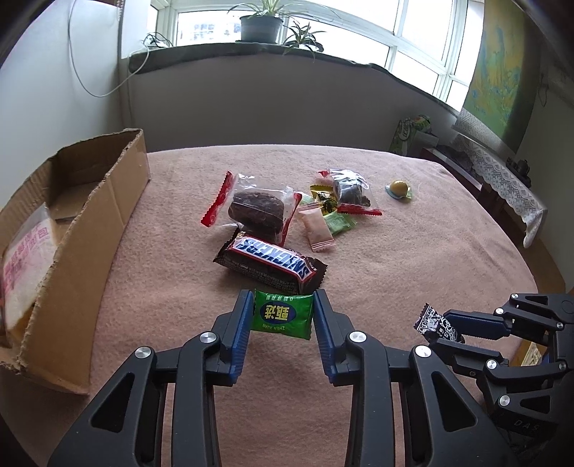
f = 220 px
Q: Suppose the green candy packet at (281, 314) and the gold candy at (323, 196) traded spots. Would the green candy packet at (281, 314) then be nearer the camera than the gold candy at (323, 196)?
A: no
Q: Which side of the yellow jelly cup, right or left in the camera view, faces away from the green candy packet at (281, 314)?
A: right
Q: If the camera faces along -z, as in OpenGL, which would have the smaller z coordinate, the pink candy at (317, 232) or the green candy packet at (281, 314)?
A: the pink candy
Q: After rotating the image 180 degrees, is the green candy packet at (281, 314) on the left or right of the yellow jelly cup?
A: right
